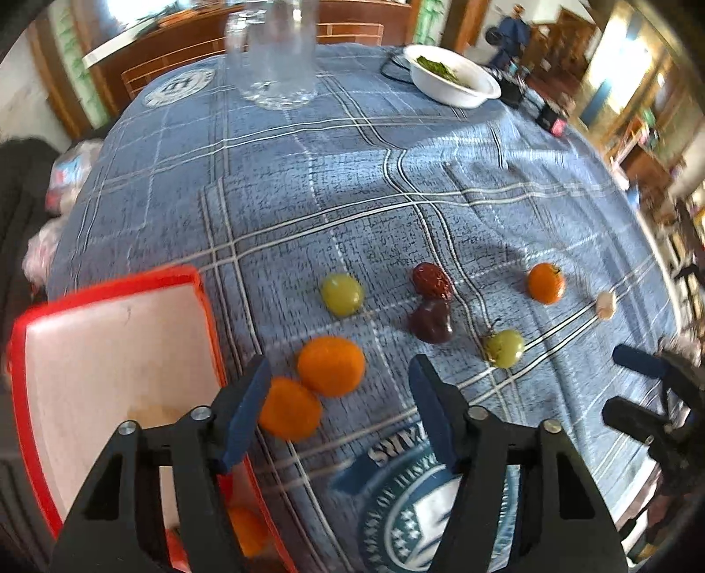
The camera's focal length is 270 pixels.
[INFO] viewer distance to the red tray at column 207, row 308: 14.0 centimeters.
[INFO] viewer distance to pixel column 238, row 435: 7.3 centimeters.
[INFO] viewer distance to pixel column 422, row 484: 13.1 centimeters.
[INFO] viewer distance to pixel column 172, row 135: 23.9 centimeters.
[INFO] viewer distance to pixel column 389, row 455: 13.9 centimeters.
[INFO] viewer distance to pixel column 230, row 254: 18.4 centimeters.
